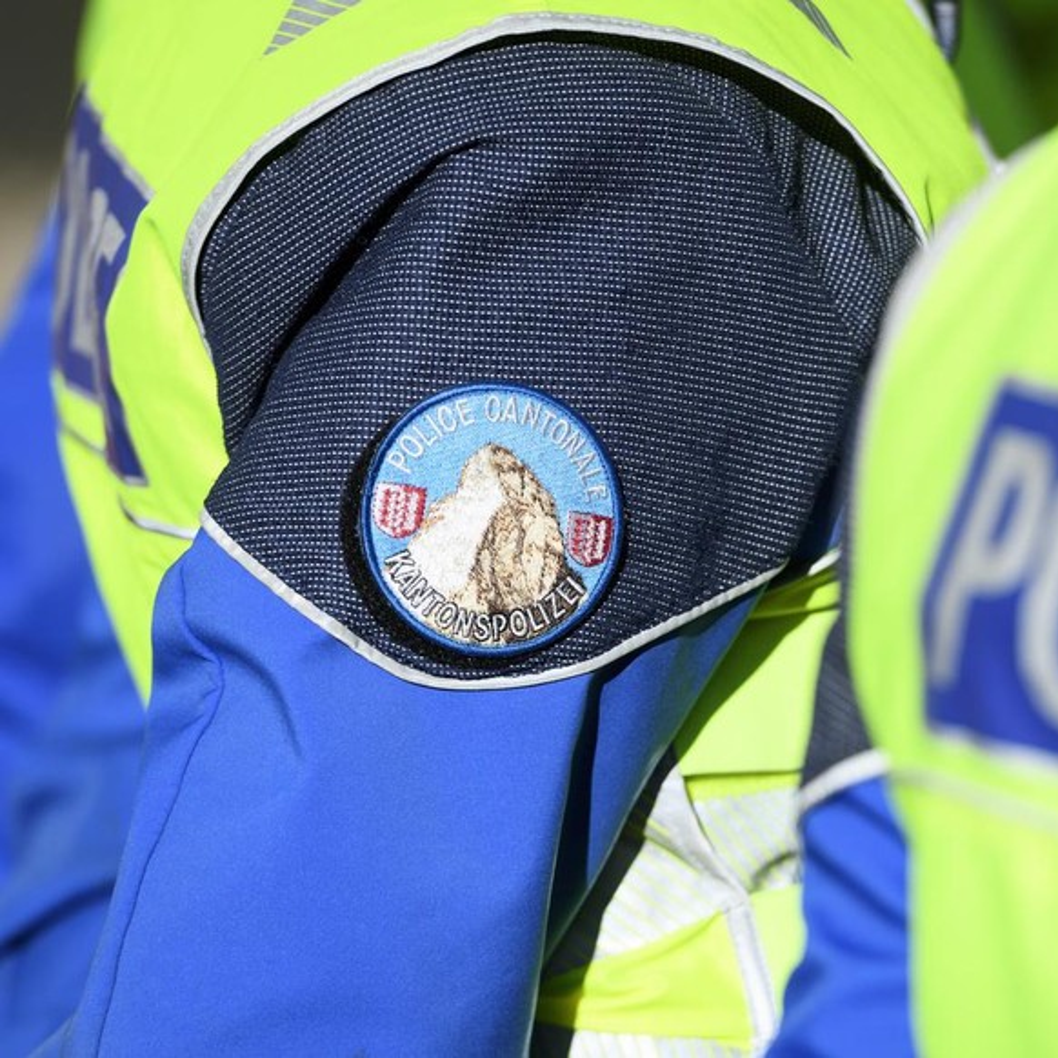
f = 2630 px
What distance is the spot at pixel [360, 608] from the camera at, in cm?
75.5 cm

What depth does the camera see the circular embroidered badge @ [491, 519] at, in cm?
75.9 cm

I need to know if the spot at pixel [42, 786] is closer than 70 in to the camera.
Yes

